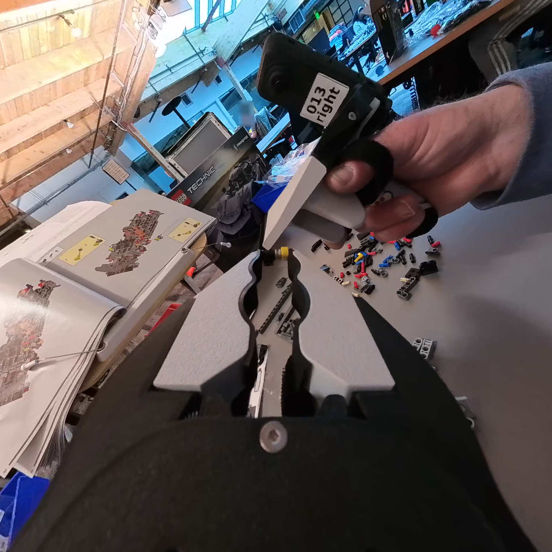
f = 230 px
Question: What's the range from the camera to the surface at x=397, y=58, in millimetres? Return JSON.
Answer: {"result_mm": 1379}

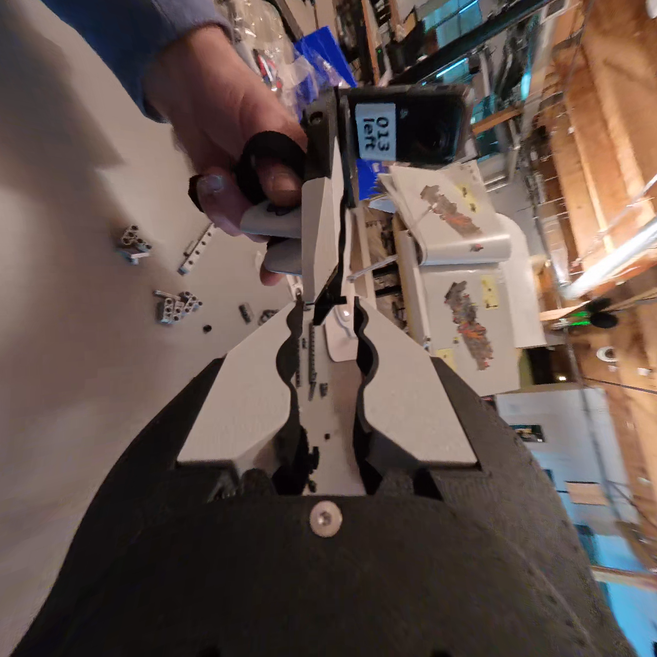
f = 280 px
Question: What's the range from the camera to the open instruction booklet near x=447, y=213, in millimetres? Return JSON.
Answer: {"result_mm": 520}

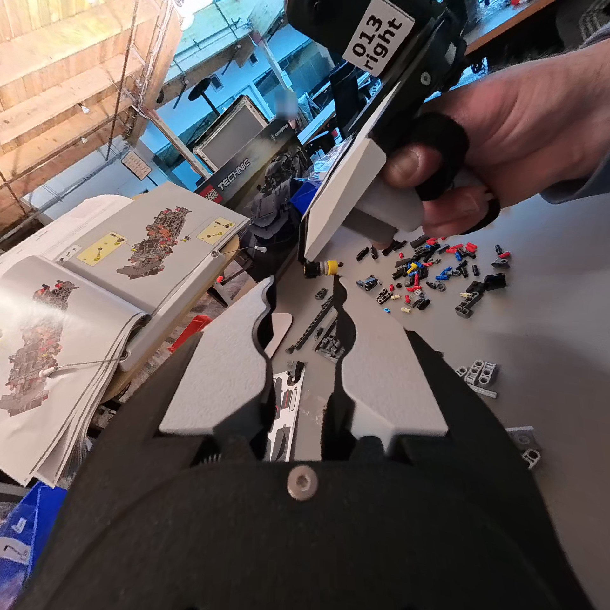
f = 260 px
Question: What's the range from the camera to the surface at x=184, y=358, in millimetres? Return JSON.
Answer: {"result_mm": 82}

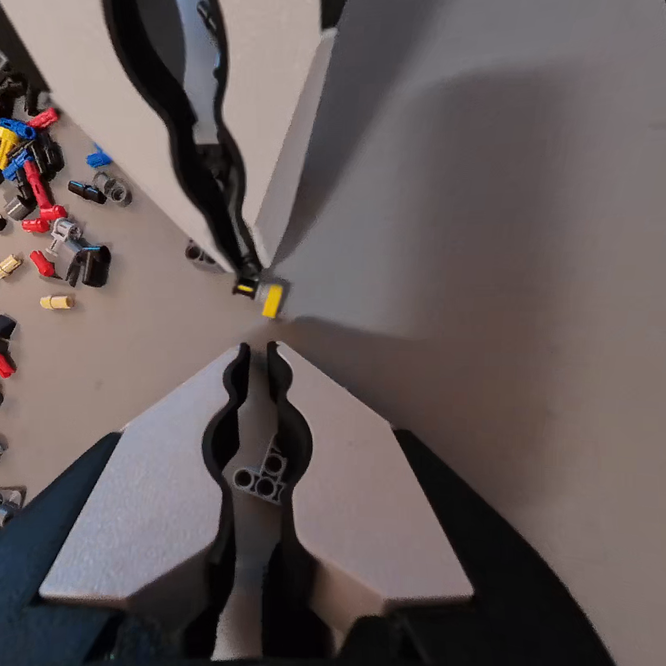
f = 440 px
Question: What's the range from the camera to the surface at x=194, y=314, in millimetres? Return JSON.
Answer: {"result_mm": 159}

